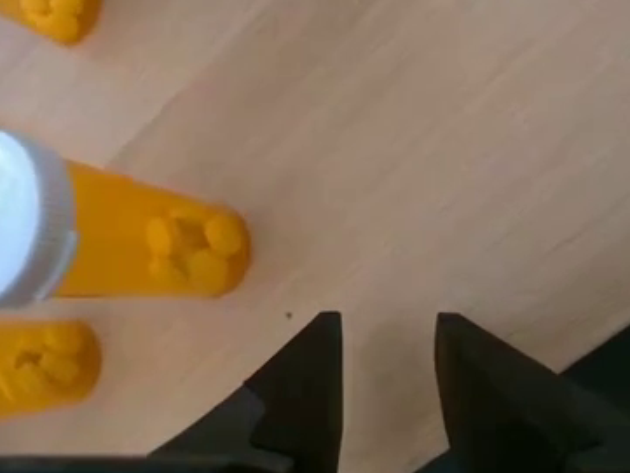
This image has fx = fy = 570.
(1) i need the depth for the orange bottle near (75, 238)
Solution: 9 centimeters
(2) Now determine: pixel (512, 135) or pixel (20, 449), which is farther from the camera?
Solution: pixel (20, 449)
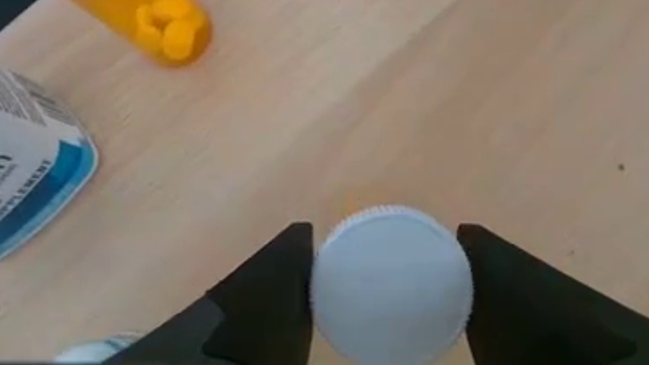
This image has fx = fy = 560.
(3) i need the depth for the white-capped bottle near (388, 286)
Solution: 9 centimeters
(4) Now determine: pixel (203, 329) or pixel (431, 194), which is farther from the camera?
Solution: pixel (431, 194)
